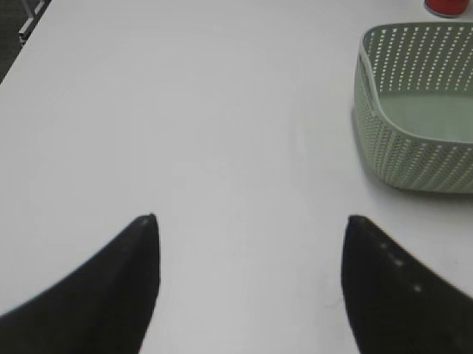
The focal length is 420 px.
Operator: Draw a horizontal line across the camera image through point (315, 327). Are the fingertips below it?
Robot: no
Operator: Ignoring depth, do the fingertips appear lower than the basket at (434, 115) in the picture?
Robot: yes
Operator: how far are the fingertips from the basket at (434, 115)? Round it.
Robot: 42cm
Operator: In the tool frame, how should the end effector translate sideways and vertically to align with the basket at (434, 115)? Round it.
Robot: right 21cm and down 7cm
